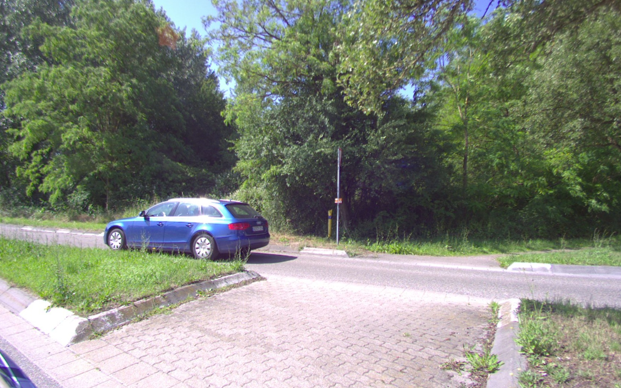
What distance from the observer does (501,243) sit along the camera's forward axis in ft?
40.2

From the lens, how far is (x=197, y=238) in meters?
7.97

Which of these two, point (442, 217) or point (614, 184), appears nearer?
point (442, 217)

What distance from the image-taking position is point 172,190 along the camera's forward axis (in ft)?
67.8

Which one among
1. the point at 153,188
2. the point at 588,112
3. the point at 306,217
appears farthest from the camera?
the point at 153,188

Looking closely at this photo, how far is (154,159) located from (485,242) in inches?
715

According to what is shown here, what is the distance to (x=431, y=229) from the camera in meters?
14.5

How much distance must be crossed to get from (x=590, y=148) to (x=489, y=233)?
4.26 metres

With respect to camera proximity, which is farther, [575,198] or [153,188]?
[153,188]

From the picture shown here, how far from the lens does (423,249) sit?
10.7 m

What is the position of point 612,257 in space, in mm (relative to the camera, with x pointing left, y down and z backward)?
(-6902, 1414, -8622)

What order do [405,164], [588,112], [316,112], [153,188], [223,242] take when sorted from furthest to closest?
[153,188], [316,112], [405,164], [588,112], [223,242]

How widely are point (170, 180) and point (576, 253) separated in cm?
1882

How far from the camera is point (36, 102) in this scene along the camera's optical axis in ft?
70.9

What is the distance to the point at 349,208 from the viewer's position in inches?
576

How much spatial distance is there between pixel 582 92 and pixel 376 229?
24.6 feet

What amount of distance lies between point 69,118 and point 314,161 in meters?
20.1

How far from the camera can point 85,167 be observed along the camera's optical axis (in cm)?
1890

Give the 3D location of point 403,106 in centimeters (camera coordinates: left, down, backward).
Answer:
(-300, -274, -1178)

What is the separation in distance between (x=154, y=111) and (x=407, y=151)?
18463 millimetres

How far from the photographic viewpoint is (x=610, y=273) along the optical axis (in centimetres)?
770

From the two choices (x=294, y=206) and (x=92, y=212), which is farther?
(x=92, y=212)

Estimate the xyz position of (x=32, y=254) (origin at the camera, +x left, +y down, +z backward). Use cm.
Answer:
(585, 123, -726)
